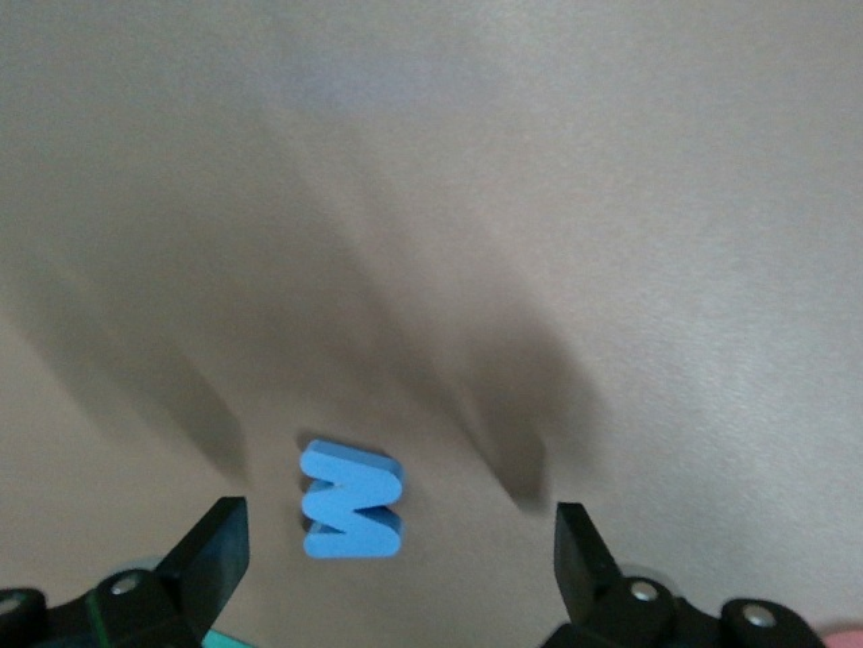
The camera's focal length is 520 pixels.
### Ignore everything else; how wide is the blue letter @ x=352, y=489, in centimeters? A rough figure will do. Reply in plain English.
Probably around 3 centimetres.

